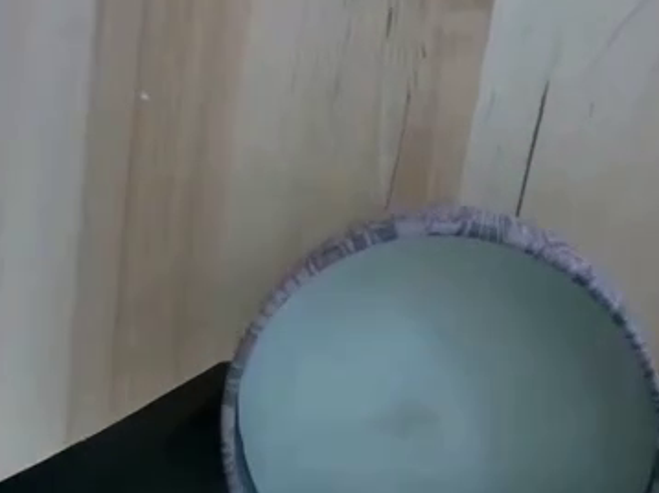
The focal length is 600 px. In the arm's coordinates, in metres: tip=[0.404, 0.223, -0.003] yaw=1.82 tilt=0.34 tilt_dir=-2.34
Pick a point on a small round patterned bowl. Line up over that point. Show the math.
Small round patterned bowl: pixel (444, 422)
Where the gripper would land: (446, 396)
Offset right in the picture ~ 0.002 m
Offset up in the picture ~ 0.000 m
Picture right, in the arm's axes = (cos(yaw), sin(yaw)) = (cos(1.82), sin(1.82)) = (-0.247, 0.969)
Picture up, in the arm's axes = (-sin(yaw), cos(yaw)) = (-0.969, -0.247)
Move = offset right * picture right + offset up * picture up = 0.002 * (-0.247, 0.969) + 0.000 * (-0.969, -0.247) = (0.000, 0.002) m
Goal = tip + move = (0.404, 0.223) + (0.000, 0.002) = (0.404, 0.225) m
Distance to move = sqrt(0.000**2 + 0.002**2) = 0.002 m
Lined up before the move (within 0.02 m)? 0.002 < 0.02, so yes
